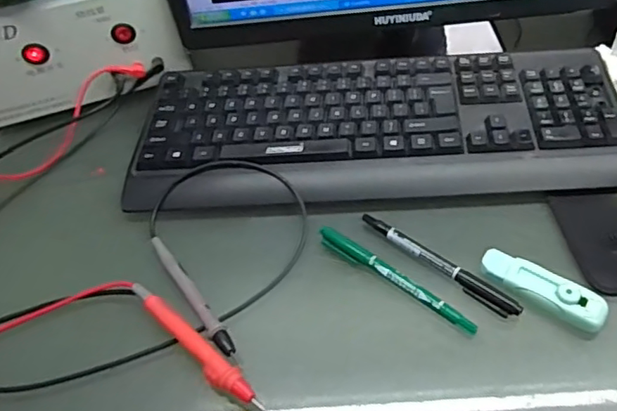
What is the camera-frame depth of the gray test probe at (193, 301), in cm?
40.1
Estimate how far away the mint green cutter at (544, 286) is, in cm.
38.4
